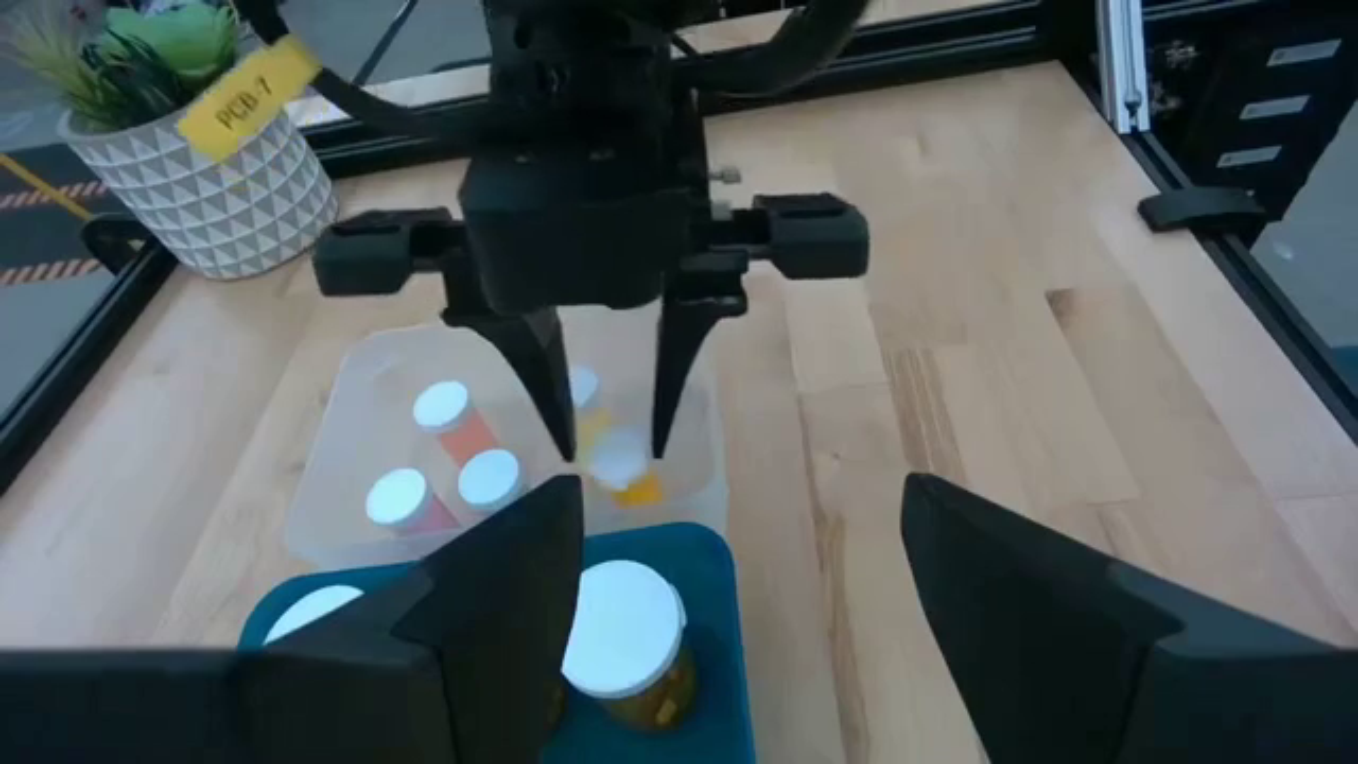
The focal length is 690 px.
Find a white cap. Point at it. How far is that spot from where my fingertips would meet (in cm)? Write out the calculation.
Where the fingertips would meet: pixel (748, 508), depth ≈ 11.0 cm
White cap: pixel (629, 605), depth ≈ 23.0 cm
Ahead = object depth - fingertip depth = 23.0 - 11.0 = 12.0 cm
Right of the fingertips ≈ -2.9 cm
Down from the fingertips ≈ 5.4 cm
Distance = sqrt(ahead^2 + right^2 + down^2) = sqrt(12.0^2 + (-2.9)^2 + 5.4^2) = 13.5 cm
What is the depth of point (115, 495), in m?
0.402
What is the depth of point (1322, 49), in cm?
50.6
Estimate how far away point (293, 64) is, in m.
0.183
